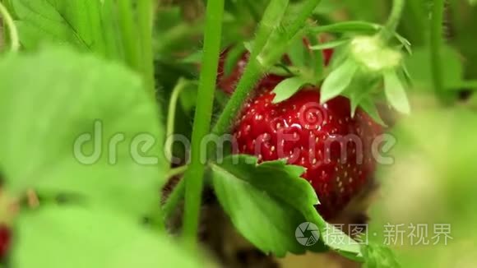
The photo places the red strawberry at <312, 141> at a depth of 10.2 inches.
From the green leaf at <264, 201> to the red strawberry at <312, 141> it is 0.6 inches.
Comparing the spot at <71, 113> with the green leaf at <264, 201>, the nearer to the camera is the spot at <71, 113>.
Relative to the camera, the strawberry stem at <172, 113> sits at a depth of 10.5 inches.
Out of the spot at <60, 98> and the spot at <260, 224>, closest to the camera is the spot at <60, 98>.
